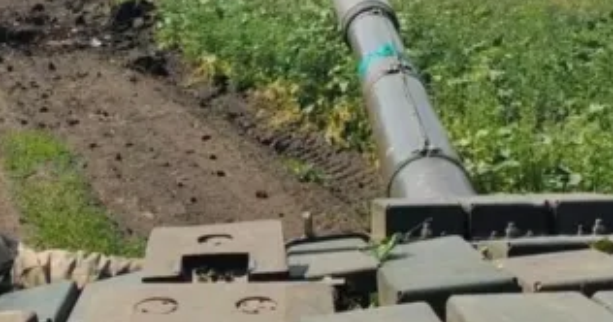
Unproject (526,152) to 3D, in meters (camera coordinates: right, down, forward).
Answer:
(1.80, -0.07, 12.53)

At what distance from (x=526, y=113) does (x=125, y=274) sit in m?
9.27

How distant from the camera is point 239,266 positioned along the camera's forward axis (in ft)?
16.7

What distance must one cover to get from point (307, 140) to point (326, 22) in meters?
3.56

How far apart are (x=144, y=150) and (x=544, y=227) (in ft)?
35.5

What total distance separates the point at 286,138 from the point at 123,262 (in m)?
10.6

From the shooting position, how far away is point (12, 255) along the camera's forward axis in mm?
5465

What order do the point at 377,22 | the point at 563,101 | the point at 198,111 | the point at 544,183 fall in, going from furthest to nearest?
the point at 198,111 > the point at 563,101 > the point at 544,183 > the point at 377,22

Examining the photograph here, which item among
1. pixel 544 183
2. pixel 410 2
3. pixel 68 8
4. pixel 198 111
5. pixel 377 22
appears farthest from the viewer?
pixel 68 8

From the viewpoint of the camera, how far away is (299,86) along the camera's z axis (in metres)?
17.4

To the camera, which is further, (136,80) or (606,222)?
(136,80)

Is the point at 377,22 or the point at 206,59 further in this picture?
the point at 206,59

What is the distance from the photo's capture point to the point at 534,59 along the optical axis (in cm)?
1584

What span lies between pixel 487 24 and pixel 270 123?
365cm

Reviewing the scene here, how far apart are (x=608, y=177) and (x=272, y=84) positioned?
23.3 feet

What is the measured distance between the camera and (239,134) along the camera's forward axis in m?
17.0

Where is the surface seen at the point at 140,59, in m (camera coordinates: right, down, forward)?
(-2.36, -1.45, 21.34)

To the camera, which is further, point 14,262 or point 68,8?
point 68,8

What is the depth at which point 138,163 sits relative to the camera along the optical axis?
15.6m

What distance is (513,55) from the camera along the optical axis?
16.5m

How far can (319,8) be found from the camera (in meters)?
21.3

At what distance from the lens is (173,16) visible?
23.7 meters

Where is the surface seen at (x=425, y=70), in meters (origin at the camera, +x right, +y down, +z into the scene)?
(1.29, -0.98, 16.51)
